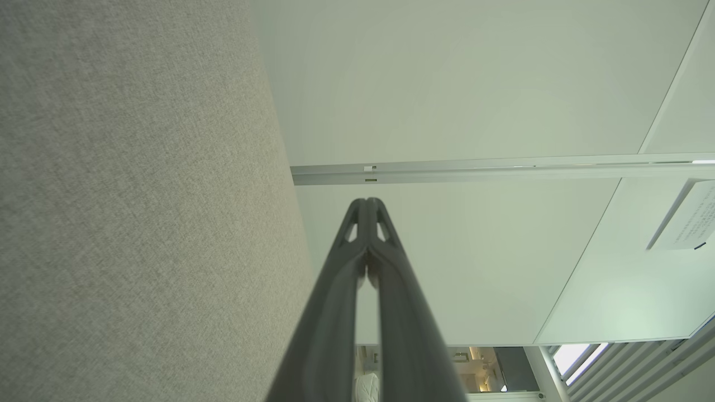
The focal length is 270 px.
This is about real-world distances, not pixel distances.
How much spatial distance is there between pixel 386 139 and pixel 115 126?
2.034 ft

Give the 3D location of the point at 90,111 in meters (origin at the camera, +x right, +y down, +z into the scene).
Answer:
(-0.140, -0.039, 0.134)

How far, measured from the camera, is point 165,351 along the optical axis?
0.177 m

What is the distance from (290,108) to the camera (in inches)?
27.05

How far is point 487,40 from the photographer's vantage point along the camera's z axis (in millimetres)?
572

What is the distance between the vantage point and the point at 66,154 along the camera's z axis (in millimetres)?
123

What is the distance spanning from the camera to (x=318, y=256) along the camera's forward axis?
0.977 metres

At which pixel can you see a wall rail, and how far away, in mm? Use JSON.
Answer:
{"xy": [491, 171], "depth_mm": 743}

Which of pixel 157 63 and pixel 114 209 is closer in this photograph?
pixel 114 209

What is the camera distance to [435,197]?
2.661 feet

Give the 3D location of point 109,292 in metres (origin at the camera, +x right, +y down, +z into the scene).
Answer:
(-0.138, 0.058, 0.141)

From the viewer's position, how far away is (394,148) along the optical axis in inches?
28.94

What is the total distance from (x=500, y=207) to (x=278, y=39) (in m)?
0.751

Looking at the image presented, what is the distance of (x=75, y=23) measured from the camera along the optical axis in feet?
0.412

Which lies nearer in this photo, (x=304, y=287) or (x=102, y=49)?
(x=102, y=49)

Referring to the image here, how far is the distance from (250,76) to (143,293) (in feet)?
0.803

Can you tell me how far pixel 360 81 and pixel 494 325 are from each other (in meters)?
1.116

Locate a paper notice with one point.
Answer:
(690, 218)

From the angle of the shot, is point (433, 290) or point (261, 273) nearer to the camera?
point (261, 273)
